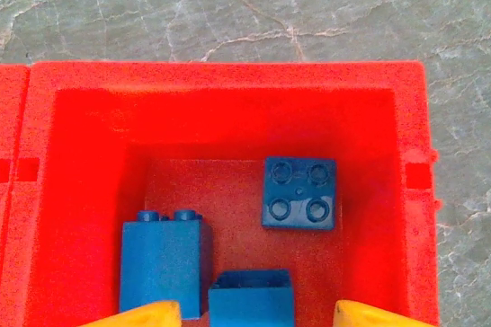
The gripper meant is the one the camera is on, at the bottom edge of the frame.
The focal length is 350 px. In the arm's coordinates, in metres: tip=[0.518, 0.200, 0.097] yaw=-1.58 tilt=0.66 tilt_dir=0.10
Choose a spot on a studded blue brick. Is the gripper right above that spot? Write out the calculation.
Studded blue brick: at (251, 305)
Going straight down, the gripper lands at: (266, 301)
Gap right in the image: about -0.005 m
Gap up in the image: about -0.002 m
Image right, in the arm's axes = (cos(yaw), sin(yaw)) = (cos(-1.58), sin(-1.58)) = (-0.009, -1.000)
Image up, in the arm's axes = (-sin(yaw), cos(yaw)) = (1.000, -0.009)
Move = gap right * image right + gap up * image up = -0.005 * (-0.009, -1.000) + (-0.002) * (1.000, -0.009) = (-0.002, 0.005) m
Goal = tip + move = (0.518, 0.200) + (-0.002, 0.005) = (0.516, 0.205) m
Length of the move = sqrt((-0.002)^2 + 0.005^2) = 0.005 m
Lined up (within 0.02 m)? 0.005 < 0.02, so yes
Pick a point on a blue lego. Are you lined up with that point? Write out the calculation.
Blue lego: at (299, 184)
Going straight down, the gripper lands at: (266, 301)
Gap right in the image: about 0.015 m
Gap up in the image: about 0.047 m
Image right, in the arm's axes = (cos(yaw), sin(yaw)) = (cos(-1.58), sin(-1.58)) = (-0.009, -1.000)
Image up, in the arm's axes = (-sin(yaw), cos(yaw)) = (1.000, -0.009)
Move = gap right * image right + gap up * image up = 0.015 * (-0.009, -1.000) + 0.047 * (1.000, -0.009) = (0.047, -0.015) m
Goal = tip + move = (0.518, 0.200) + (0.047, -0.015) = (0.565, 0.185) m
Length of the move = sqrt(0.047^2 + (-0.015)^2) = 0.049 m
Lined up (within 0.02 m)? 0.049 >= 0.02, so no
